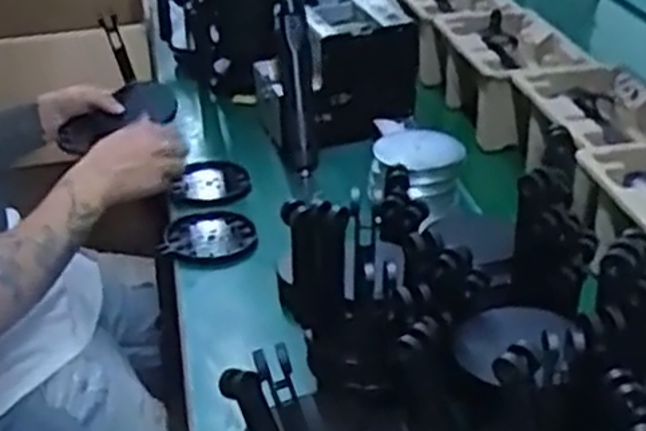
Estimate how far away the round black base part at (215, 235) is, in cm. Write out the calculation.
Edge pixels: (163, 239), (258, 238)
Actual size ≈ 10.5 cm
Size in the image = √((258 − 163)² + (239 − 238)²) = 95 px
Focal length ≈ 880 px
Distance from the camera = focal length × actual size / size in the image = 880 × 10.5 / 95 = 97.3 cm
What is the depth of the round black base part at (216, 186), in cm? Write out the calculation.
Edge pixels: (172, 185), (251, 185)
Actual size ≈ 9.5 cm
Size in the image = 251 − 172 = 79 px
Distance from the camera = focal length × actual size / size in the image = 880 × 9.5 / 79 = 105.8 cm
